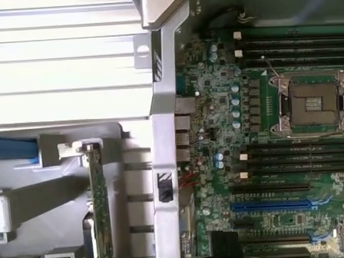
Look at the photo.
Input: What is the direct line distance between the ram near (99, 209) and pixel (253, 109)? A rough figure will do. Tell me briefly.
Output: Just about 20 cm.
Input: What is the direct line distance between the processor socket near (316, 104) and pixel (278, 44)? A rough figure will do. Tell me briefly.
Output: Just about 8 cm.
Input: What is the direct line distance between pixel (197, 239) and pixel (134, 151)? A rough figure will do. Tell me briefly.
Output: Just about 13 cm.
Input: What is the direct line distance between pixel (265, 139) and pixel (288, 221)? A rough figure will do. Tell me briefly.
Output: Just about 10 cm.
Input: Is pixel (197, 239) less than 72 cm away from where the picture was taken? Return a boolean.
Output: true
